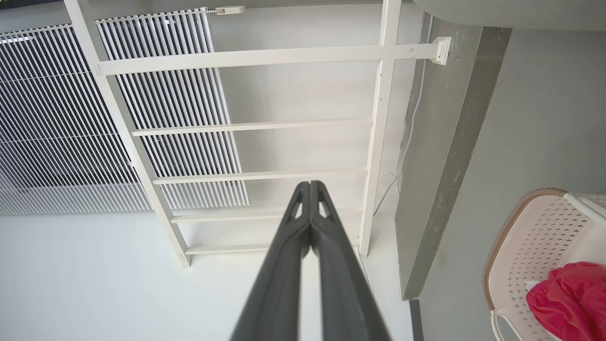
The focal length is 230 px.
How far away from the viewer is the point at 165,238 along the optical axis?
3.917 feet

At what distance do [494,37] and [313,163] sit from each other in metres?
0.789

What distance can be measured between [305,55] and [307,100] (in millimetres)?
319

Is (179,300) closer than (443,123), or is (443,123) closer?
(443,123)

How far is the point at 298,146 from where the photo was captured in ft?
3.599

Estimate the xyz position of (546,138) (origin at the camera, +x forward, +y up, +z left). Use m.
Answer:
(0.450, 0.066, -0.497)

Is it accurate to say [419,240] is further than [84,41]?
Yes

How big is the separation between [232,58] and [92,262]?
129.6cm

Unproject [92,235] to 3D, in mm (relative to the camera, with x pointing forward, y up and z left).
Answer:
(1212, -350, 1127)

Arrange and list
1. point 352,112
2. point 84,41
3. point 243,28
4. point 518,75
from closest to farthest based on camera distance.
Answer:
point 518,75 < point 84,41 < point 243,28 < point 352,112

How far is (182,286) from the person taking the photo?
1111 millimetres

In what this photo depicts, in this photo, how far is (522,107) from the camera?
0.502 metres

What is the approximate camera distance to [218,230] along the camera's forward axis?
1129mm

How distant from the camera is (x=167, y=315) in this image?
107.0cm

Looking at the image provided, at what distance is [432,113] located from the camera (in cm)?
74.9

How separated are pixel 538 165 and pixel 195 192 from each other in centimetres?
113.5

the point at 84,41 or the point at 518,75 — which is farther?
the point at 84,41

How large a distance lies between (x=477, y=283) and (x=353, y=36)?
3.033ft

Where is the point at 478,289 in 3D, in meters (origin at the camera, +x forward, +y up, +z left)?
(0.674, -0.354, -0.525)

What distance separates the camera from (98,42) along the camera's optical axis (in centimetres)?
65.6

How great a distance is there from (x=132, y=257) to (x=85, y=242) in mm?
297

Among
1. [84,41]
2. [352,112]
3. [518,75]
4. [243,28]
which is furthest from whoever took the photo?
[352,112]

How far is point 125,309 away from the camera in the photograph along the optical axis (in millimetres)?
1084
